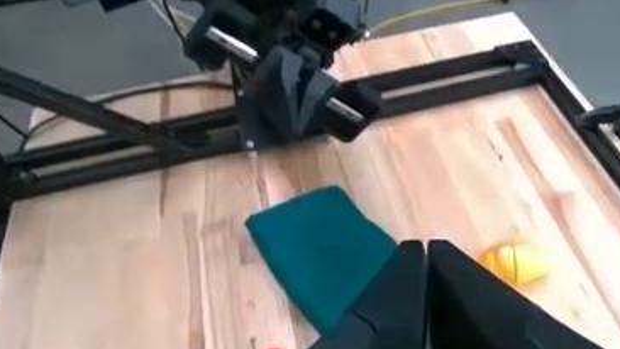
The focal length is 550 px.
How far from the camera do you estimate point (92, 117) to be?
2.216 ft

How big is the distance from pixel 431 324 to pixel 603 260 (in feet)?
1.846

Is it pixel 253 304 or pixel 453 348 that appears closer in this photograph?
pixel 453 348

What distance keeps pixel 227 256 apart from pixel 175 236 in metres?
0.076

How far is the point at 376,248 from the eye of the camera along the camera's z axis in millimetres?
600

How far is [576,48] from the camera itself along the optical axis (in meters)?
2.265

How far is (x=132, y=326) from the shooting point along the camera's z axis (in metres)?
0.596

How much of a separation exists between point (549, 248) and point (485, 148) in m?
0.168

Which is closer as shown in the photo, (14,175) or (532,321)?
(532,321)

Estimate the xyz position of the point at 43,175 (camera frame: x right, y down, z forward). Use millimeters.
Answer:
(-343, 1, 759)

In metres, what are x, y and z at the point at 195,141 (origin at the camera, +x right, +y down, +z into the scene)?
(-0.147, -0.044, 0.747)

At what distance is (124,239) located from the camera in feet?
2.226

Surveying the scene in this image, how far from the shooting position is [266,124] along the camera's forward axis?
2.439 ft

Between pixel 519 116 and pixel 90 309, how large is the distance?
0.577 meters

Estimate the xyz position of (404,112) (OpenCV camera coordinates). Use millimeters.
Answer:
(134, -87, 763)

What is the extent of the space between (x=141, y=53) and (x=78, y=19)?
515 millimetres

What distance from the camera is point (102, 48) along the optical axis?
261.8 centimetres

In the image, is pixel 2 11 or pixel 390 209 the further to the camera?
pixel 2 11

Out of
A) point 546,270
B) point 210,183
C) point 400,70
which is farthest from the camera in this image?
point 400,70

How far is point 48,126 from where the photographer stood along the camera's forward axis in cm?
82.4

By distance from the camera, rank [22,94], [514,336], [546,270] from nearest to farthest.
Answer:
[514,336] < [546,270] < [22,94]

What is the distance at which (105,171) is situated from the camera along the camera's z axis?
0.747 m

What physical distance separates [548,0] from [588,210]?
2.289 metres
